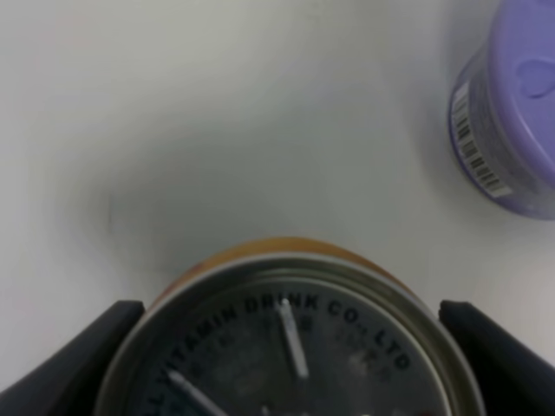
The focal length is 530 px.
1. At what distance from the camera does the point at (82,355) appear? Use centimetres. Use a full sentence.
The point at (82,355) lies at roughly 9.1 centimetres from the camera.
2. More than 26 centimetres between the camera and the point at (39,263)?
no
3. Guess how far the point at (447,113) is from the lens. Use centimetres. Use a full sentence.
The camera sees the point at (447,113) at a depth of 18.1 centimetres.
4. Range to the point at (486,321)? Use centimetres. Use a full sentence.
The distance between the lens and the point at (486,321) is 10.7 centimetres.
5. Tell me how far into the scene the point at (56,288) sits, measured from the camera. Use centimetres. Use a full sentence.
From where the picture was taken, the point at (56,288) is about 17.1 centimetres away.
